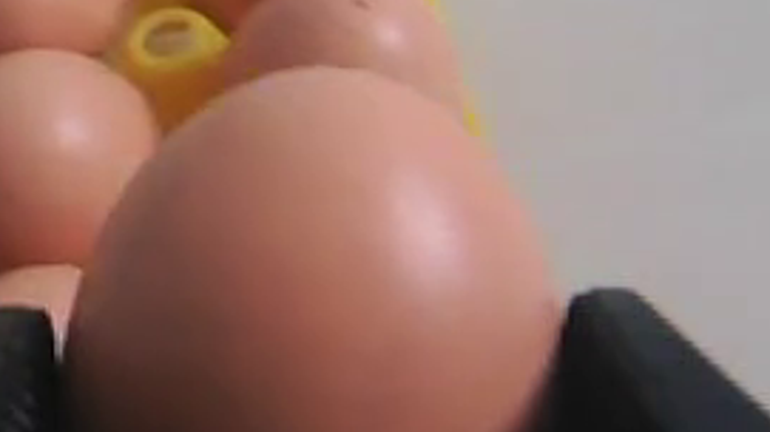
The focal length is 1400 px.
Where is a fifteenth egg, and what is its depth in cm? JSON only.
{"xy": [311, 322], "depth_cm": 9.9}
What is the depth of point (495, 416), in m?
0.10
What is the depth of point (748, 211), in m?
0.27
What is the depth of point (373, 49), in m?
0.21
